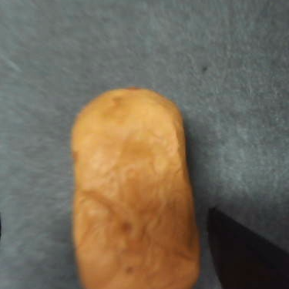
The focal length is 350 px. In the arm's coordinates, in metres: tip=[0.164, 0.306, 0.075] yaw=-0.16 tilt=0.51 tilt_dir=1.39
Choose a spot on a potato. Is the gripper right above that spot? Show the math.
Potato: pixel (132, 197)
Where the gripper would land: (106, 221)
Gap right in the picture ≈ 0.010 m
Gap up in the picture ≈ 0.009 m
Picture right, in the arm's axes = (cos(yaw), sin(yaw)) = (cos(-0.16), sin(-0.16)) = (0.987, -0.159)
Picture up, in the arm's axes = (-sin(yaw), cos(yaw)) = (0.159, 0.987)
Move = gap right · picture right + gap up · picture up = 0.010 · (0.987, -0.159) + 0.009 · (0.159, 0.987) = (0.011, 0.007) m
Goal = tip + move = (0.164, 0.306) + (0.011, 0.007) = (0.175, 0.313) m
Distance to move = √(0.011² + 0.007²) = 0.013 m
Lined up (within 0.02 m)? 0.013 < 0.02, so yes
